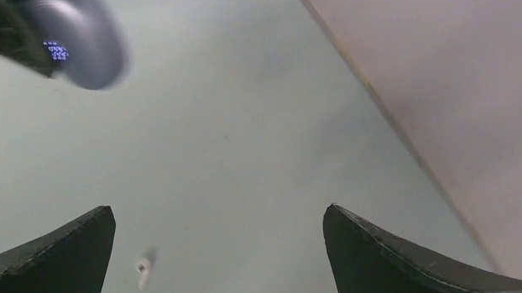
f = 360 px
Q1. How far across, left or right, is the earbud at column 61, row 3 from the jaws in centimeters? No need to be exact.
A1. For the fingers to line up with the earbud at column 61, row 3, the hand should shift 8 centimeters to the left.

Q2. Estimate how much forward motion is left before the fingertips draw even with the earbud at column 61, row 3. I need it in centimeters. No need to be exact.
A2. The fingertips would come level with the earbud at column 61, row 3 after a forward move of 10 centimeters.

